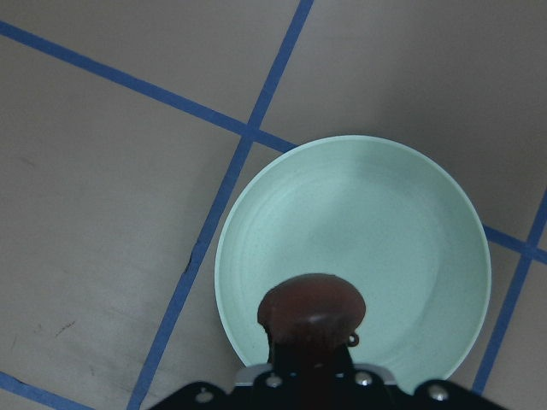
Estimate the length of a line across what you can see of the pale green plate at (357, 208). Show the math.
True size: about 19.6 cm
Edge pixels: (220, 236), (489, 280)
Apparent size = sqrt((489 - 220)^2 + (280 - 236)^2) = 273 px
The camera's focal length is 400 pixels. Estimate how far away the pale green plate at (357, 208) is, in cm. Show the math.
Depth = focal length * true size / apparent size = 400 * 19.6 / 273 = 28.7 cm
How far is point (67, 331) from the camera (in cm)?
29.1
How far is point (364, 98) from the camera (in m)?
0.309
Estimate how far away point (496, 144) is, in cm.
31.4
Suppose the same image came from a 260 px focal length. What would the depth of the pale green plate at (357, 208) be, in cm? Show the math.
Depth = focal length * true size / apparent size = 260 * 19.6 / 273 = 18.7 cm
